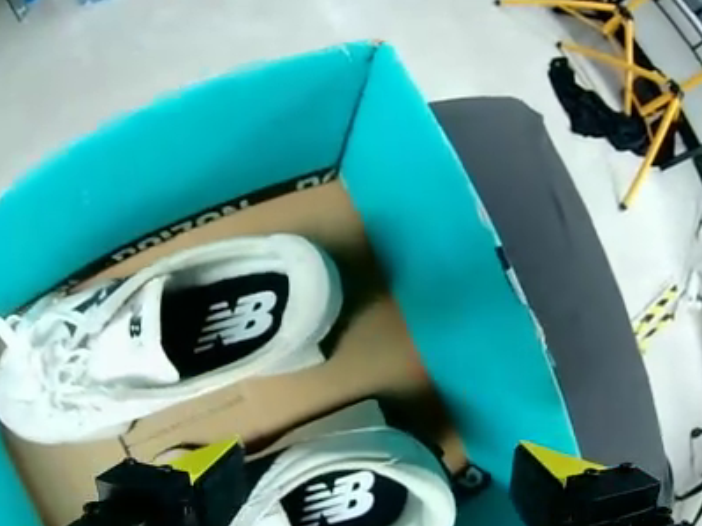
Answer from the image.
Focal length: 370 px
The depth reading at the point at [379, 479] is 21.0 centimeters.
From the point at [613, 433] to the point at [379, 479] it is 29.2 centimeters.
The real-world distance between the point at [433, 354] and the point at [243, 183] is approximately 17.9 centimeters.
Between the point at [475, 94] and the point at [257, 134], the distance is 142.0 centimeters.
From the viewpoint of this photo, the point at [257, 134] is 19.9 centimeters away.
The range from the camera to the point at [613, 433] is 30.4 centimeters.
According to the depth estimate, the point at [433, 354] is 25.6 centimeters from the camera.
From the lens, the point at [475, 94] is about 135.2 centimeters away.
